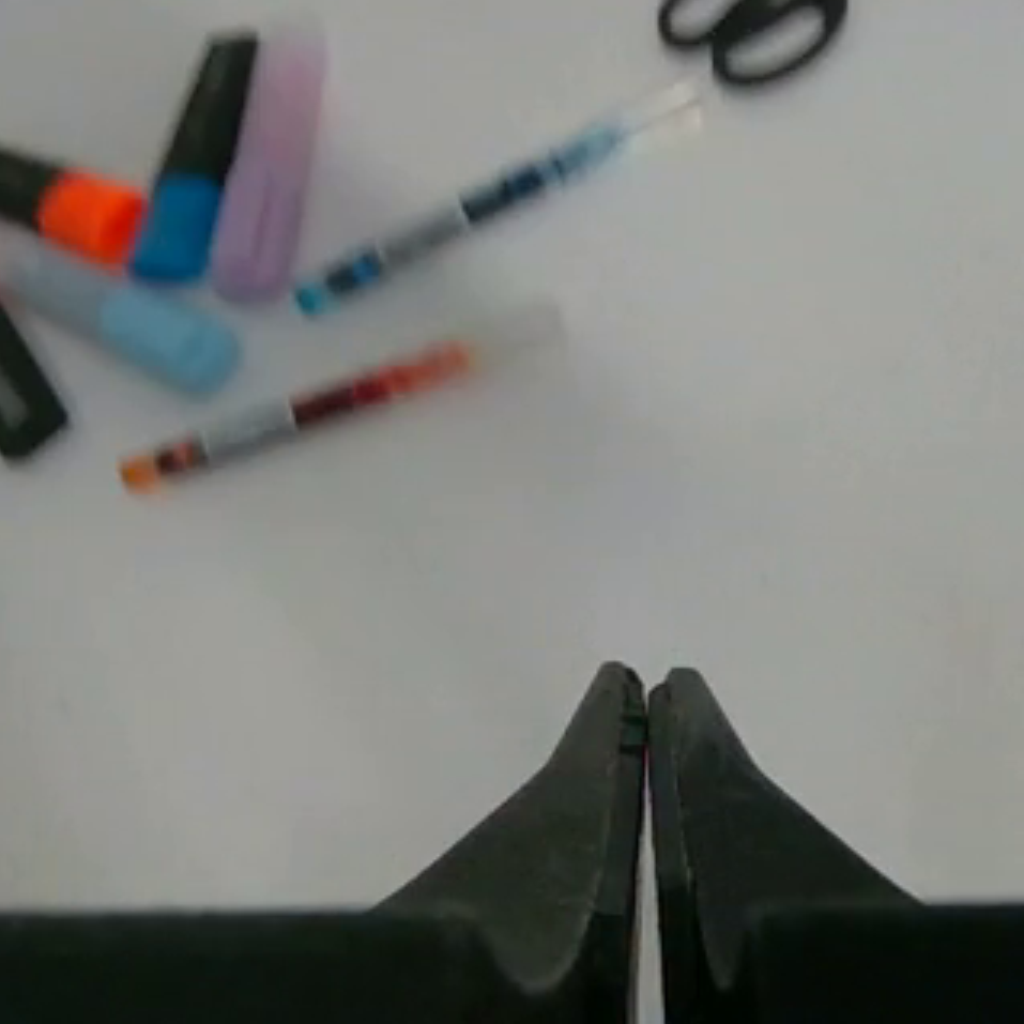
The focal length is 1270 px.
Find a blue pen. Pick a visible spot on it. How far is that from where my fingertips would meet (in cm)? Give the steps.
Where the fingertips would meet: pixel (647, 702), depth ≈ 14.9 cm
Blue pen: pixel (672, 107), depth ≈ 39.4 cm
Forward = object depth - fingertip depth = 39.4 - 14.9 = 24.5 cm
Right of the fingertips ≈ 0.5 cm
Down from the fingertips ≈ -14.7 cm
Total distance = sqrt(forward^2 + right^2 + down^2) = sqrt(24.5^2 + 0.5^2 + (-14.7)^2) = 28.6 cm
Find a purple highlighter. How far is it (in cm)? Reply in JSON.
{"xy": [258, 223], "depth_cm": 39.7}
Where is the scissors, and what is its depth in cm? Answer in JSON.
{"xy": [781, 14], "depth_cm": 39.8}
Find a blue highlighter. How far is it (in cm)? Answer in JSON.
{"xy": [174, 239], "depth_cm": 40.3}
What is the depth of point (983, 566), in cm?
30.1
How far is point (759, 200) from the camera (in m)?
0.369
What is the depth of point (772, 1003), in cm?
3.5
